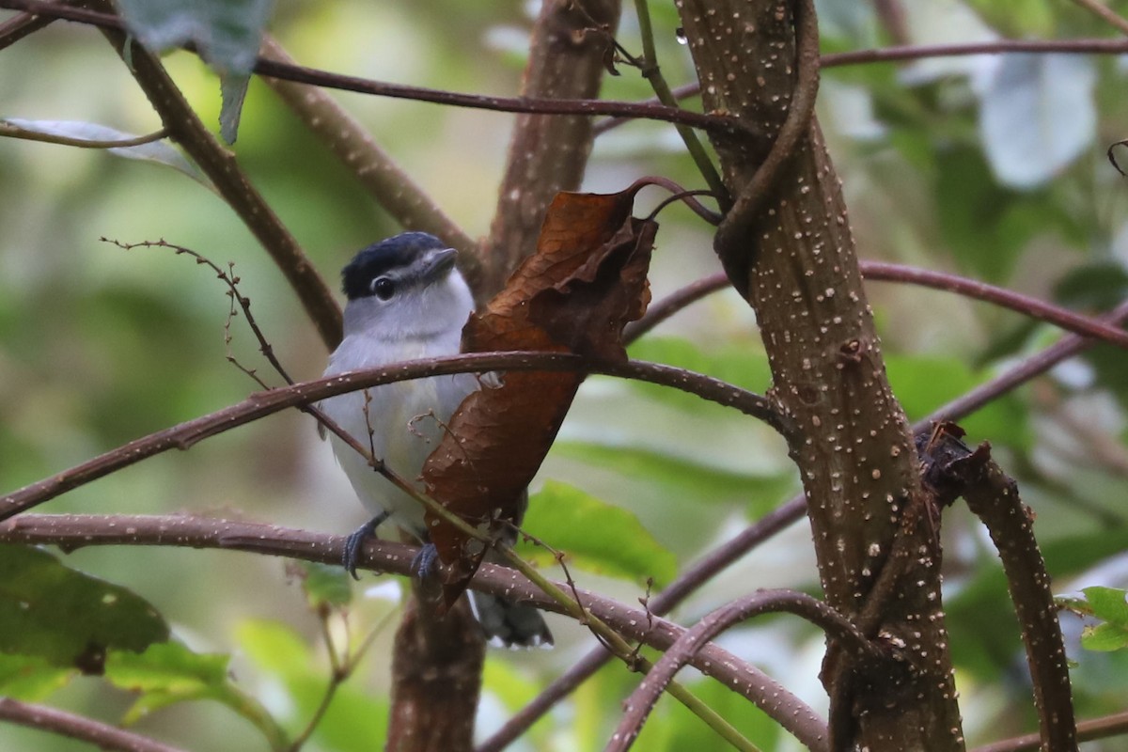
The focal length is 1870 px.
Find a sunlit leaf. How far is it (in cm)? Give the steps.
Pixel: (594, 536)
Edge pixels: (529, 508), (676, 570)
Size in pixels = sqrt((676 - 529)^2 + (570 - 508)^2) = 160 px
Real size: about 5.8 cm
Distance = focal length * real size / size in pixels = 1870 * 5.8 / 160 = 67.8 cm
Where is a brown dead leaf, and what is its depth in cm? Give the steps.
Pixel: (535, 405)
Edge pixels: (444, 598), (633, 188)
Size in pixels = sqrt((633 - 444)^2 + (598 - 188)^2) = 451 px
Real size: about 11.8 cm
Distance = focal length * real size / size in pixels = 1870 * 11.8 / 451 = 48.9 cm
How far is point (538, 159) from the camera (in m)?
0.69
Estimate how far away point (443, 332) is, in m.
0.86
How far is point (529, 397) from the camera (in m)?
0.49
